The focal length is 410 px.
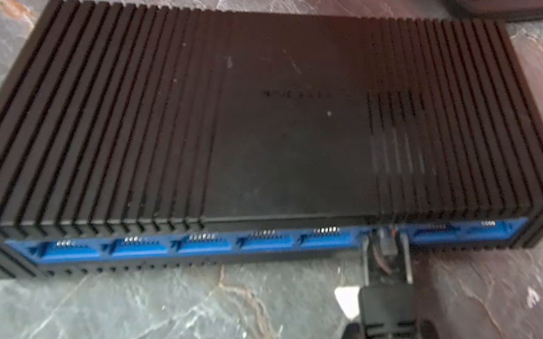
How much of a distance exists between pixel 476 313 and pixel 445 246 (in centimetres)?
2.5

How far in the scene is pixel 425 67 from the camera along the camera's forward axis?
120mm

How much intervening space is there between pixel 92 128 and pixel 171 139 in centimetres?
1.9

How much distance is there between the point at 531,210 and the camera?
0.097m

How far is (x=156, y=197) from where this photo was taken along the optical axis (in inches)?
4.13

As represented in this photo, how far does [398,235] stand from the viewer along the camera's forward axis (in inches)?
4.12

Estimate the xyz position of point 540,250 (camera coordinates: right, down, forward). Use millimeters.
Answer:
(93, 28, 128)

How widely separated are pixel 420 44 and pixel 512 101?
35mm

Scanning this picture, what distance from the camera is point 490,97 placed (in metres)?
0.112

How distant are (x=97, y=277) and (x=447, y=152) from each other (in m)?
0.097

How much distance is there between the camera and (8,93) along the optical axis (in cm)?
12.0

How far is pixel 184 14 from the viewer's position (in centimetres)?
13.4

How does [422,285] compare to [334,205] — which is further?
[422,285]

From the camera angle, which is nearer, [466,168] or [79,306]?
[466,168]

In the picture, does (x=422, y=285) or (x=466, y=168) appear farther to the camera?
(x=422, y=285)

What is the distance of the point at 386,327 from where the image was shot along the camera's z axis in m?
0.094

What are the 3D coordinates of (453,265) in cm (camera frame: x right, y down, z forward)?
(5.8, 2.9, 12.7)

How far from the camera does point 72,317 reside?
12.3 cm

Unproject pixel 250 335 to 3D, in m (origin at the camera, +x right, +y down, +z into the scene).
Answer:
(-0.004, 0.040, 0.120)

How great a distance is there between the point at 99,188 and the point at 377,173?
0.064 meters
